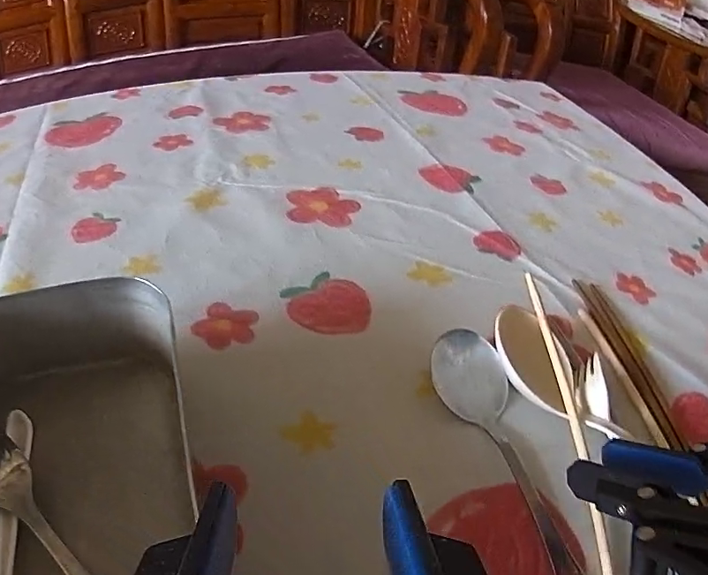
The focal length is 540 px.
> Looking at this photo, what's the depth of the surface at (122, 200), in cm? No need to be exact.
Somewhere near 38cm.
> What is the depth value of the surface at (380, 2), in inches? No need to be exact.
Around 43in.
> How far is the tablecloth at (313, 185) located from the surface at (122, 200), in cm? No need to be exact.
15cm
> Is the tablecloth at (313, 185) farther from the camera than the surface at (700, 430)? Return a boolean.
true
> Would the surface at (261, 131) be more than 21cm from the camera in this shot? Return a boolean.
true
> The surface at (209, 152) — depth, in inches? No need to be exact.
Roughly 18in from the viewpoint.
